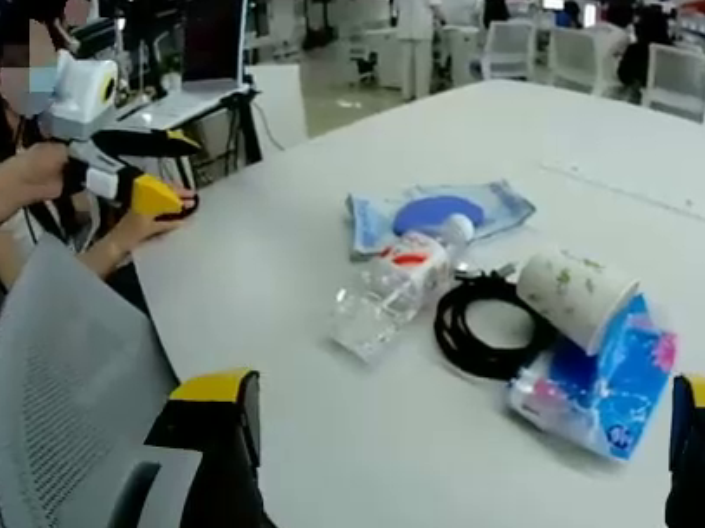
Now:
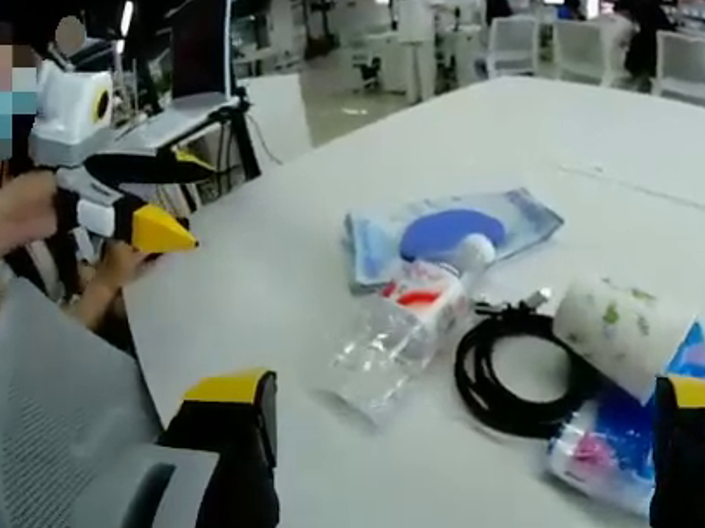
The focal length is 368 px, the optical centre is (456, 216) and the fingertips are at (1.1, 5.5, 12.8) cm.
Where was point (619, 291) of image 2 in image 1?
[573, 260]
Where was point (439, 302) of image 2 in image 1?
[426, 264]
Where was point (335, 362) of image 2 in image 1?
[332, 313]
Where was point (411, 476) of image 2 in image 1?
[394, 406]
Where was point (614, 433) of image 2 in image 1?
[565, 379]
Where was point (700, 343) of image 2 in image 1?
[644, 313]
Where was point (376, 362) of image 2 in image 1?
[369, 313]
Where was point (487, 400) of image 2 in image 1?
[458, 343]
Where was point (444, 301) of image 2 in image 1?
[430, 264]
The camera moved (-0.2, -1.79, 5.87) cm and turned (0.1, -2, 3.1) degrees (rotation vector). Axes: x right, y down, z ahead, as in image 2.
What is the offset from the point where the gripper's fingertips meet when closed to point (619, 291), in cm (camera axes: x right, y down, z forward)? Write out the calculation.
In image 1: (573, 260)
Lens distortion: too large to triangulate
Estimated depth ~ 21.1 cm
Right of the camera ~ 10.2 cm
Down from the camera ~ 4.7 cm
From the fingertips = (right, down, depth) - fingertips = (10.2, 4.7, 21.1) - (1.1, 5.5, 12.8) = (9.1, -0.8, 8.3) cm
Between the fingers? no
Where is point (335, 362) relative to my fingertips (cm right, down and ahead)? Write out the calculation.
In image 1: (332, 313)
Lens distortion: too large to triangulate
Estimated depth ~ 25.5 cm
Right of the camera ~ -9.3 cm
Down from the camera ~ 11.2 cm
From the fingertips = (right, down, depth) - fingertips = (-9.3, 11.2, 25.5) - (1.1, 5.5, 12.8) = (-10.4, 5.7, 12.7) cm
Between the fingers? no
